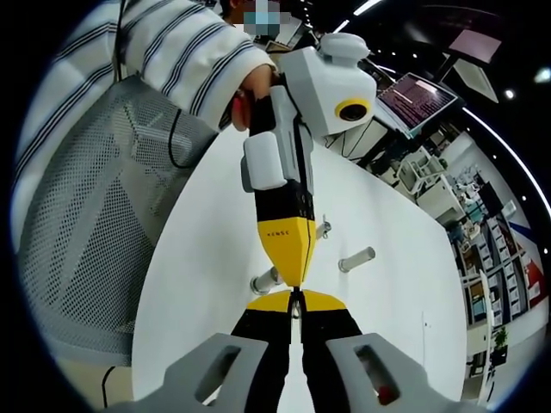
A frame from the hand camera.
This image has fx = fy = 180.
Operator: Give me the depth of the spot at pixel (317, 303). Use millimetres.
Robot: 91 millimetres.
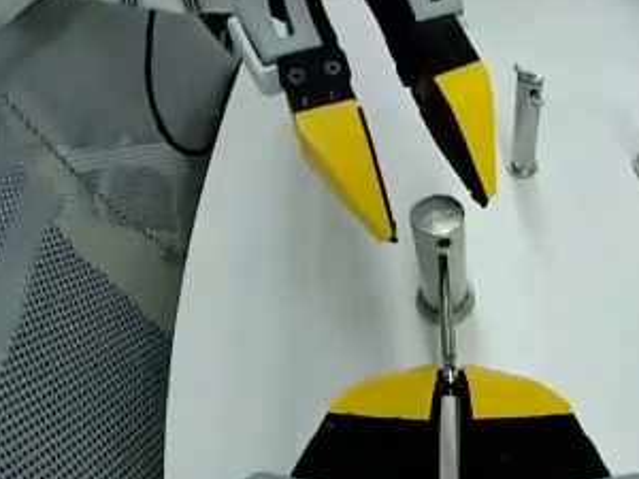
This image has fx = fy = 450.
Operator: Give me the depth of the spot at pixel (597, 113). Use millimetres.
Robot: 253 millimetres.
